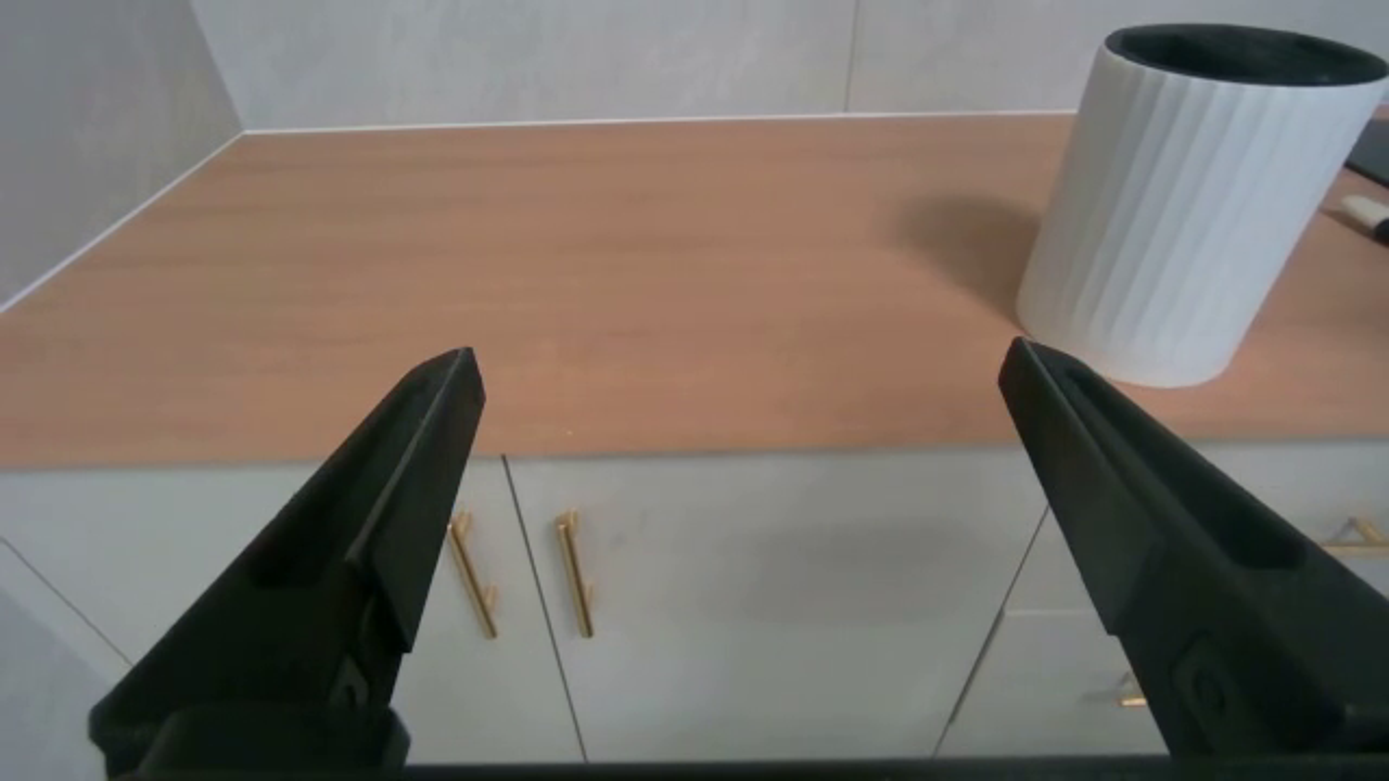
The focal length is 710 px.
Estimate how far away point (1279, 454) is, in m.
0.491
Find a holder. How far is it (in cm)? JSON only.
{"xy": [1194, 196], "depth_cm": 39.4}
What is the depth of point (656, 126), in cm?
88.5
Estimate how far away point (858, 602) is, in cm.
59.2
